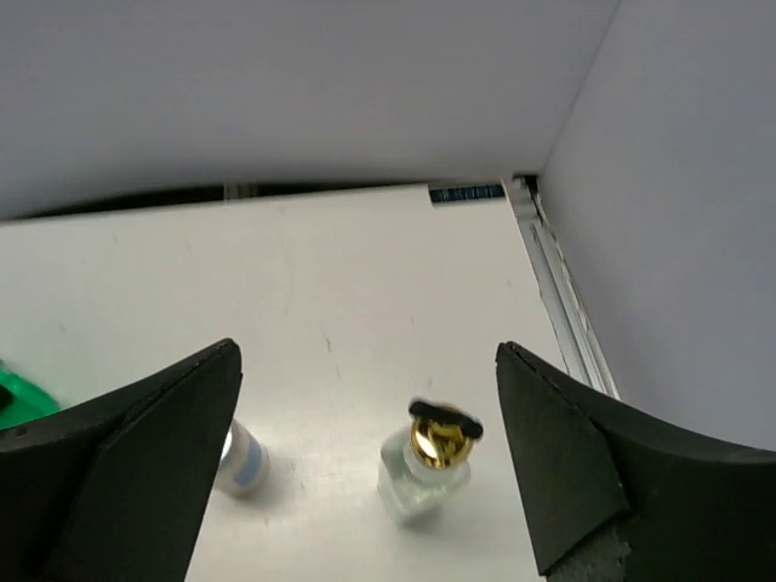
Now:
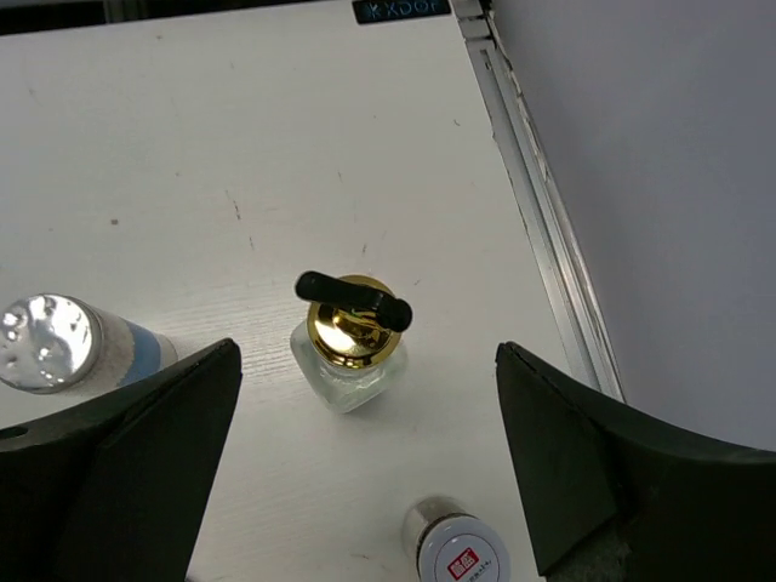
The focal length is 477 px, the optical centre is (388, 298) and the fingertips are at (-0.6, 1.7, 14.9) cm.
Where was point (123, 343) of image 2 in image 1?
[243, 446]
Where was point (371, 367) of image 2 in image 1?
[449, 469]
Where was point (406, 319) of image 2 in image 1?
[479, 431]
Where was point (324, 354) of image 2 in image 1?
[420, 456]
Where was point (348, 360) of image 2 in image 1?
[434, 462]
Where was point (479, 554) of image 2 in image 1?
out of view
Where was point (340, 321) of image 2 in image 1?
[432, 432]
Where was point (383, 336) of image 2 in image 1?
[459, 445]
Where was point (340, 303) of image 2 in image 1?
[436, 417]
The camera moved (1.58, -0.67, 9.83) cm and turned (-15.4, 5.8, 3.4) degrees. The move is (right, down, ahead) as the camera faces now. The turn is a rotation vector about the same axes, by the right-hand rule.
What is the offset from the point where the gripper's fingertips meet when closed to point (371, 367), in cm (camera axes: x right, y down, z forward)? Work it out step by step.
In image 1: (449, 469)
Lens distortion: small
Corrected for the turn = (449, 469) rotated by (15.4, -5.8, -3.4) degrees = (404, 331)
Parallax in y = 331 - 367 = -36 px
Pixels from centre = 331 - 298 = 33 px
Depth = (focal length × move down - pixels from centre × move ahead) / parallax = (477 × (-0.67) - 33 × 9.83) / (-36) = (-319.59 - 324.39) / (-36) = -643.98 / (-36) = 17.9 cm
Right of the camera = (x - centre x) × depth / focal length = (371 - 388) × 17.9 / 477 = -0.6 cm
Down from the camera = (y - centre y) × depth / focal length = (367 - 298) × 17.9 / 477 = 2.6 cm
From the fingertips = (right, down, depth) - fingertips = (-0.6, 2.6, 17.9) - (-0.6, 1.7, 14.9) = (0.0, 0.9, 3.0) cm
Between the fingers? no
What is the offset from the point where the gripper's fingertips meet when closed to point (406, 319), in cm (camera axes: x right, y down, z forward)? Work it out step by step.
In image 1: (479, 431)
Lens distortion: small
Corrected for the turn = (479, 431) rotated by (15.4, -5.8, -3.4) degrees = (431, 295)
Parallax in x = 431 - 406 = 25 px
Pixels from centre = 431 - 388 = 43 px
Depth = (focal length × move right - pixels from centre × move ahead) / parallax = (477 × 1.58 - 43 × 9.83) / 25 = (753.66 - 422.69) / 25 = 330.97 / 25 = 13.2 cm
Right of the camera = (x - centre x) × depth / focal length = (406 - 388) × 13.2 / 477 = 0.5 cm
Down from the camera = (y - centre y) × depth / focal length = (319 - 298) × 13.2 / 477 = 0.6 cm
From the fingertips = (right, down, depth) - fingertips = (0.5, 0.6, 13.2) - (-0.6, 1.7, 14.9) = (1.1, -1.1, -1.7) cm
Between the fingers? no
